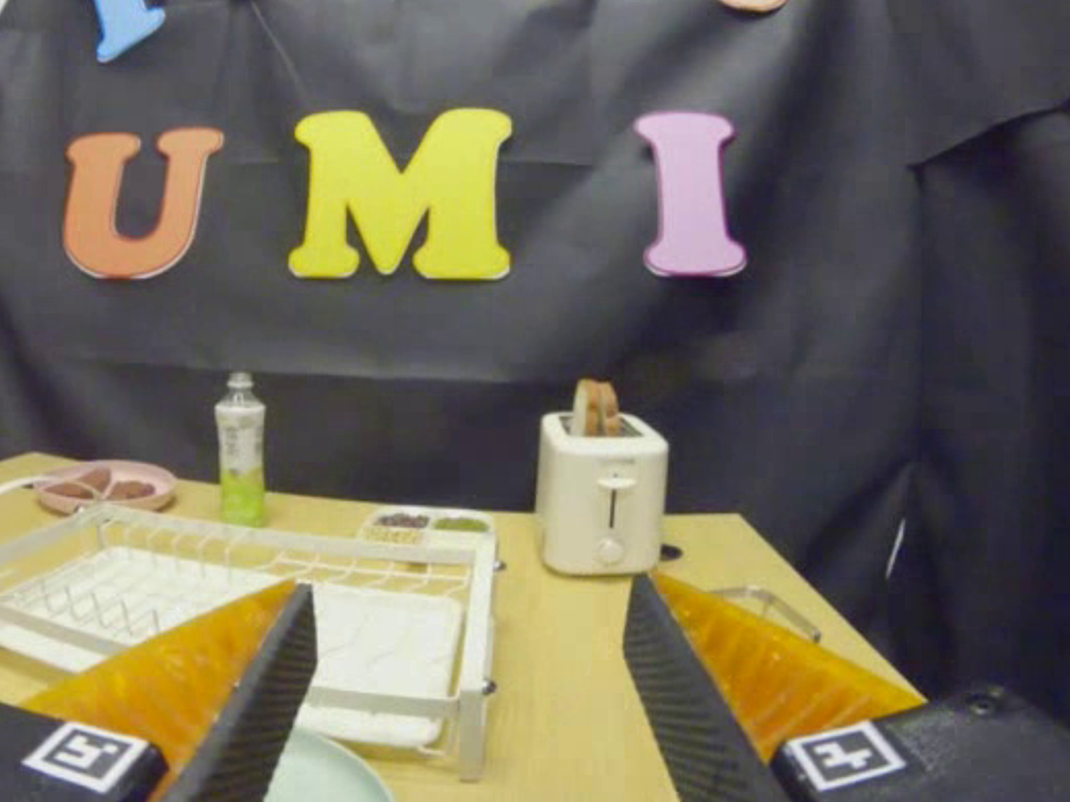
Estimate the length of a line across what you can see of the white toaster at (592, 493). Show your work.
Physical size ≈ 13.2 cm
Endpoints: (536, 492), (664, 496)
Apparent size = √((664 − 536)² + (496 − 492)²) = 128 px
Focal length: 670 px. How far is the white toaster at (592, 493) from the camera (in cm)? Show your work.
Depth = focal length × physical size ÷ apparent size = 670 × 13.2 ÷ 128 = 69.1 cm
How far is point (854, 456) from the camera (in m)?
0.944
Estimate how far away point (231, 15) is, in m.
1.003
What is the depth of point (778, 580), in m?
0.602
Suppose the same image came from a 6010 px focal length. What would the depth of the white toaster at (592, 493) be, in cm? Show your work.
Depth = focal length × physical size ÷ apparent size = 6010 × 13.2 ÷ 128 = 619.8 cm
